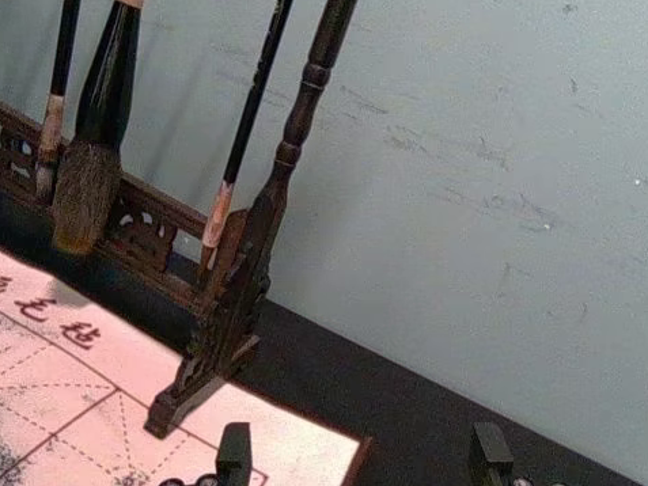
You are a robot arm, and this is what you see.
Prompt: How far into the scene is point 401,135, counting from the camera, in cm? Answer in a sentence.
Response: From where the picture was taken, point 401,135 is about 38.4 cm away.

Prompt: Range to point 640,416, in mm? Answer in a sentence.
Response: The distance from the camera to point 640,416 is 383 mm.

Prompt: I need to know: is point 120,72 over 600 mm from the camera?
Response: nope

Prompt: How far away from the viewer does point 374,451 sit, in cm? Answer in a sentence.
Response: Point 374,451 appears at a camera distance of 33.0 cm.

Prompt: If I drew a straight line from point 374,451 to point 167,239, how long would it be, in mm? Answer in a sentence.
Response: A straight line from point 374,451 to point 167,239 would be 182 mm long.

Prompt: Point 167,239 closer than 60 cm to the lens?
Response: yep

